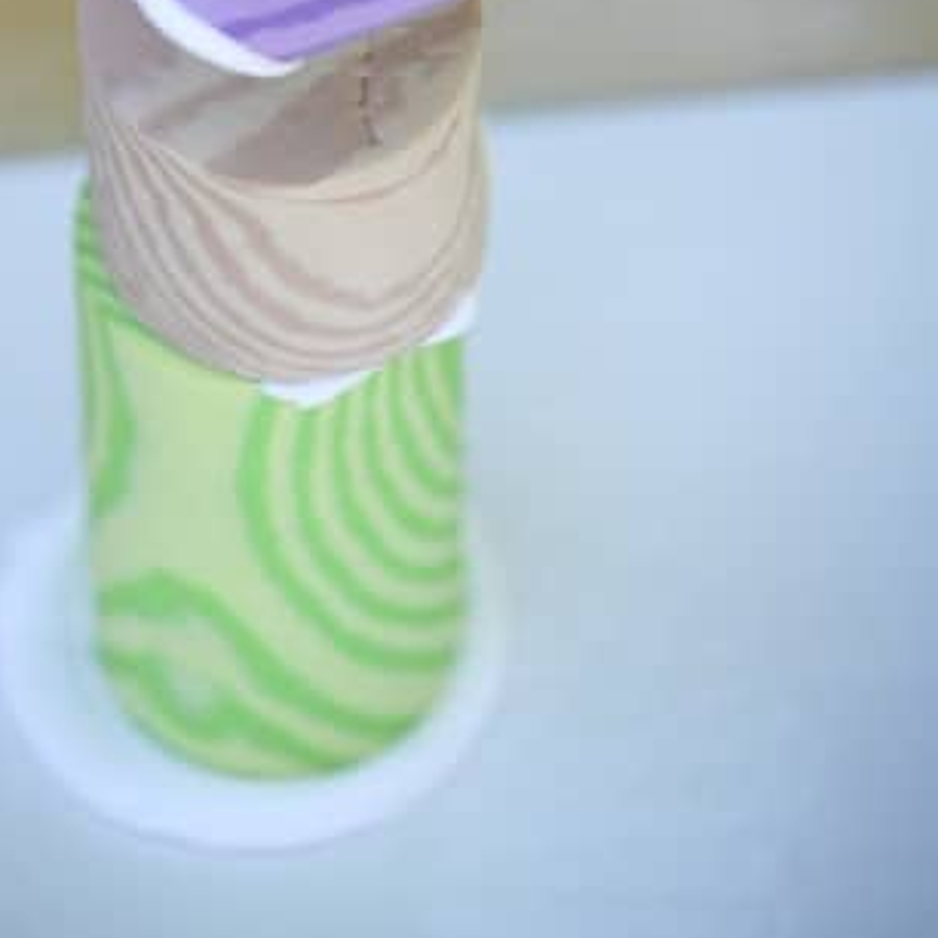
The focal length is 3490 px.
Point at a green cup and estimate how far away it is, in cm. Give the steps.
Location: (268, 544)
Edges: (84, 194), (378, 752)
Size in pixels = sqrt((378 - 84)^2 + (752 - 194)^2) = 631 px
Physical size: about 6.9 cm
Depth = focal length * physical size / size in pixels = 3490 * 6.9 / 631 = 38.2 cm
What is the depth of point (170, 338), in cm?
36.3
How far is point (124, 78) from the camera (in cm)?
35.2
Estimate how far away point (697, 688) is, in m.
0.407
